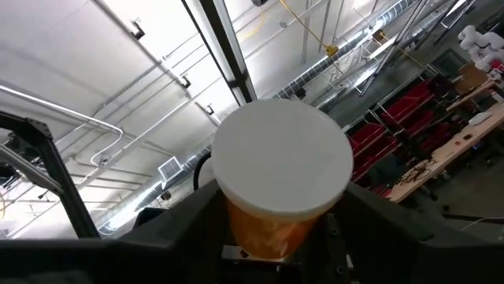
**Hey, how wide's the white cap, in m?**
0.044

